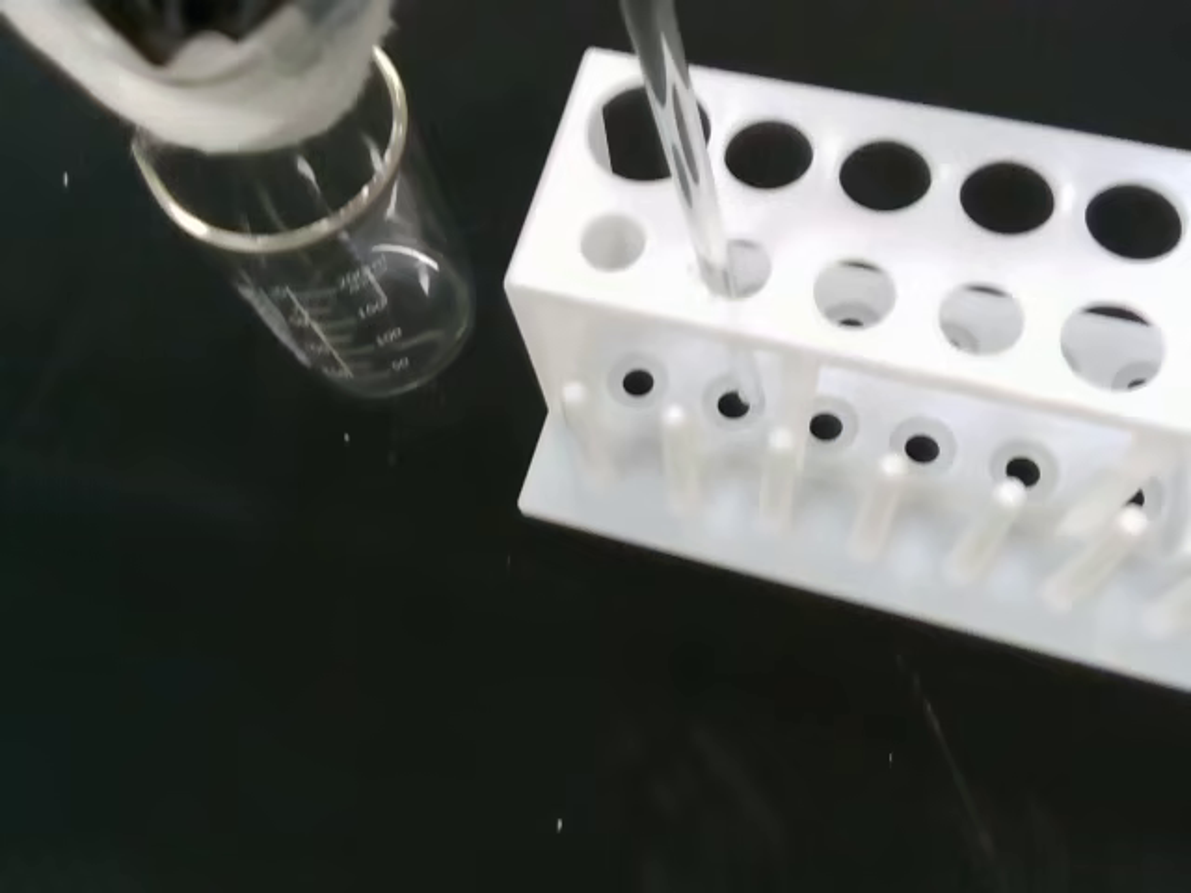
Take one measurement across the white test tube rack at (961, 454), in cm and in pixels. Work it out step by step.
Real span ≈ 13.3 cm
Opposite edges: (828, 594), (915, 107)
Span in the image = √((915 - 828)² + (594 - 107)²) = 495 px
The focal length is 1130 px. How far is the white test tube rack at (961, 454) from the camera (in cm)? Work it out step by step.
Depth = focal length × real span / span in the image = 1130 × 13.3 / 495 = 30.4 cm
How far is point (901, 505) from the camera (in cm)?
32.8
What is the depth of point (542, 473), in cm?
34.6
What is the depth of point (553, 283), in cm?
27.2
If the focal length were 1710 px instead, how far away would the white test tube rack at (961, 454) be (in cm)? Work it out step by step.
Depth = focal length × real span / span in the image = 1710 × 13.3 / 495 = 45.9 cm
